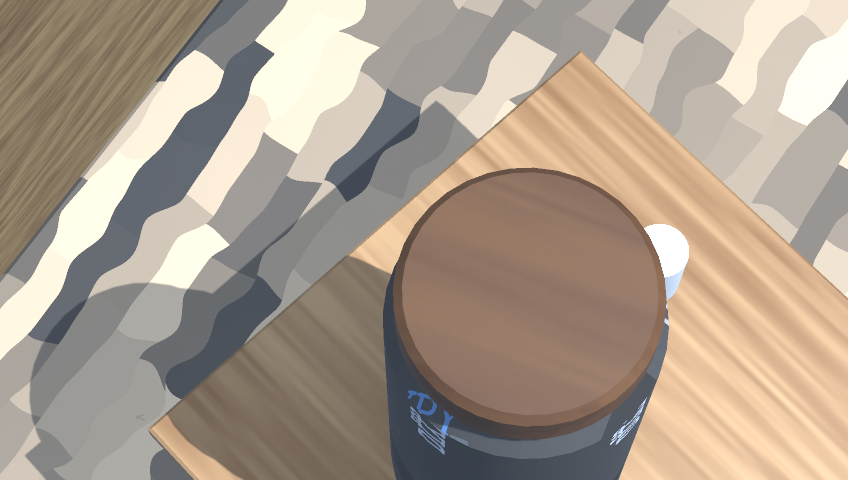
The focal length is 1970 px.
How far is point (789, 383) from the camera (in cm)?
56.8
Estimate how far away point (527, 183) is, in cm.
44.1
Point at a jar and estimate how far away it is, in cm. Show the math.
Location: (522, 332)
Edge pixels: (383, 324), (668, 324)
Span in pixels = 668 - 383 = 285 px
Real span ~ 6.5 cm
Distance = focal length * real span / span in pixels = 1970 * 6.5 / 285 = 44.9 cm
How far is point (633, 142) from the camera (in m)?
0.595
